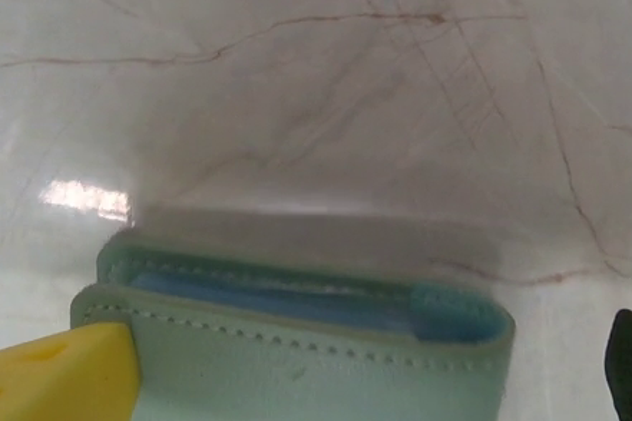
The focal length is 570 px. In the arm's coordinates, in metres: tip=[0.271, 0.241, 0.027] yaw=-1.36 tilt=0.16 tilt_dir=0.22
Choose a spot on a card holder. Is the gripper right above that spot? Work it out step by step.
Card holder: at (316, 393)
Going straight down, the gripper lands at: (374, 348)
Error right in the picture ≈ -0.010 m
Error up in the picture ≈ -0.006 m
Picture right, in the arm's axes = (cos(yaw), sin(yaw)) = (cos(-1.36), sin(-1.36)) = (0.209, -0.978)
Picture up, in the arm's axes = (-sin(yaw), cos(yaw)) = (0.978, 0.209)
Move = error right × picture right + error up × picture up = -0.010 × (0.209, -0.978) + (-0.006) × (0.978, 0.209) = (-0.008, 0.009) m
Goal = tip + move = (0.271, 0.241) + (-0.008, 0.009) = (0.263, 0.250) m
Length of the move = √((-0.008)² + 0.009²) = 0.012 m
Lined up (within 0.02 m)? 0.012 < 0.02, so yes
